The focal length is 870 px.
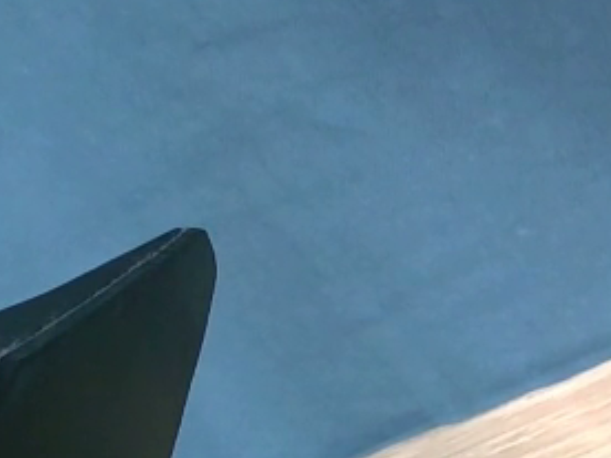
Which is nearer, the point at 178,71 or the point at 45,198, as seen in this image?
the point at 178,71

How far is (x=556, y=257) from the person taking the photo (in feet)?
0.816

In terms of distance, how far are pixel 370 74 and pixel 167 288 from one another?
0.118 metres

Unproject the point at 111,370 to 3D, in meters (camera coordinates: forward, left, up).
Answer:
(0.117, 0.024, -0.017)

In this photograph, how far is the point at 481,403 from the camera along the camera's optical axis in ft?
0.947

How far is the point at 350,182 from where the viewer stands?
25.7cm

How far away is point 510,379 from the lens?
28.0 cm

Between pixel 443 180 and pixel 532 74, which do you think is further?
pixel 443 180

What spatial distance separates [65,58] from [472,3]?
0.398 feet

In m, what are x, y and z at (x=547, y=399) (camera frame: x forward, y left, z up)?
(0.282, -0.079, -0.056)

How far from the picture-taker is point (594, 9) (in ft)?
0.673

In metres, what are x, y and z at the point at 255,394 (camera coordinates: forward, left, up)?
(0.318, 0.016, -0.057)

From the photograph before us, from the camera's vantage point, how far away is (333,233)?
26.9 cm

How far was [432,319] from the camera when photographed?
10.84 inches

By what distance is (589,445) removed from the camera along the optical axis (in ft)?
0.943

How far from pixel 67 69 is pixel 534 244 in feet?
0.478

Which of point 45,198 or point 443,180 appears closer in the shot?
point 443,180

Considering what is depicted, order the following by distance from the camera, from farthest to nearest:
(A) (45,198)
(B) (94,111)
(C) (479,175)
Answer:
(A) (45,198)
(B) (94,111)
(C) (479,175)

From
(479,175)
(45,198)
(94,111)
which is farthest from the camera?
(45,198)

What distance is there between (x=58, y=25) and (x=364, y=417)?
16.1 cm

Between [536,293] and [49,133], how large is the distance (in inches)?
6.15

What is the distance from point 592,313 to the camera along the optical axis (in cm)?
25.6
